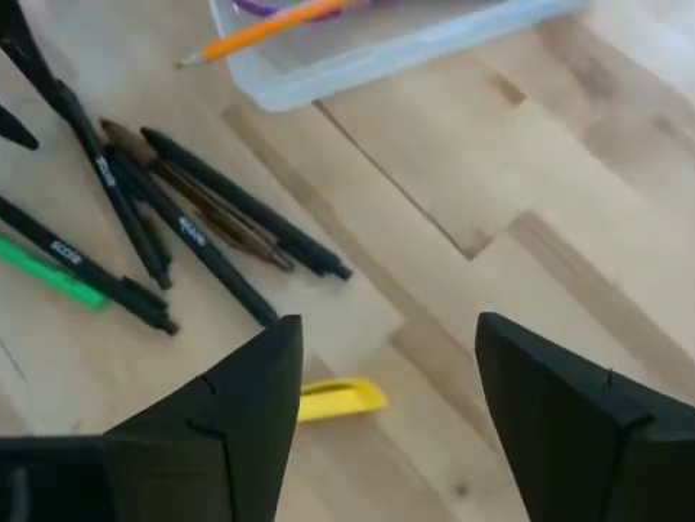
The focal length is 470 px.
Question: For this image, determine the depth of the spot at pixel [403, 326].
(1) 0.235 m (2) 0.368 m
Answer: (1) 0.235 m

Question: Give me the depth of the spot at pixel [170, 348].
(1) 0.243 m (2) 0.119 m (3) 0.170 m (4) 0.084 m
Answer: (1) 0.243 m

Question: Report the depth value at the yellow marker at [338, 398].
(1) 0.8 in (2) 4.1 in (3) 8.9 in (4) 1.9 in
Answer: (3) 8.9 in

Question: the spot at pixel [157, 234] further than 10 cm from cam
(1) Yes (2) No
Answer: (1) Yes

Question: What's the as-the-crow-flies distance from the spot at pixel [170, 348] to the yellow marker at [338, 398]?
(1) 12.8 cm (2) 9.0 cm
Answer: (2) 9.0 cm

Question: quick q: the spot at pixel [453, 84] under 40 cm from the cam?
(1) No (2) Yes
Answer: (2) Yes

